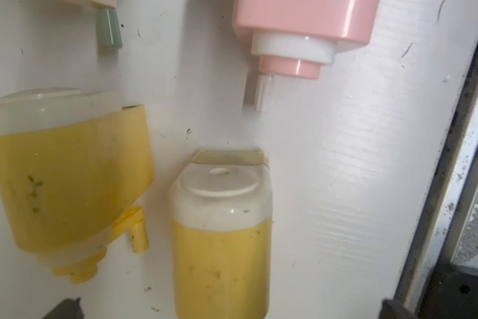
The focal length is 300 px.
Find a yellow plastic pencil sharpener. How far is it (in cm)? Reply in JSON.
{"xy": [220, 250], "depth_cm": 11.6}
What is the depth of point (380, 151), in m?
0.188
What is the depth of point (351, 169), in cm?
19.1
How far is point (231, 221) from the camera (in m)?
0.115
